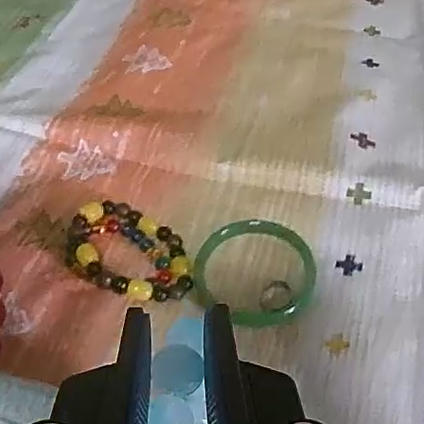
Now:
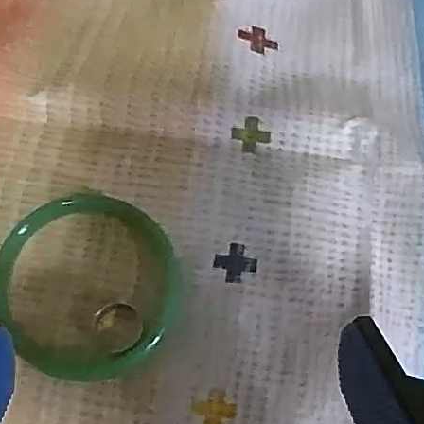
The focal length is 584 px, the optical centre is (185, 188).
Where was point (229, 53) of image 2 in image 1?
[344, 147]
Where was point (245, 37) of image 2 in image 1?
[354, 138]
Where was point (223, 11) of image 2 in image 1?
[340, 123]
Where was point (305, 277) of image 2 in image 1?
[391, 275]
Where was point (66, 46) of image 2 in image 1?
[238, 138]
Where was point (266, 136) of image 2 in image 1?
[368, 195]
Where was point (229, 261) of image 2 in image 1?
[345, 264]
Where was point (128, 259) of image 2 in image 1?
[281, 260]
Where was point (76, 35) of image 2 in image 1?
[244, 131]
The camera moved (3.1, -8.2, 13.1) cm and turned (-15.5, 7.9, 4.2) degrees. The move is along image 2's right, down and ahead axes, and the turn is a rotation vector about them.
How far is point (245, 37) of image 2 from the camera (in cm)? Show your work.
In image 1: (354, 138)
Lens distortion: too large to triangulate
Depth ≈ 27.5 cm
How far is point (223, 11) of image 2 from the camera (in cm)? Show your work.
In image 1: (340, 123)
Lens distortion: too large to triangulate
Depth ≈ 28.4 cm
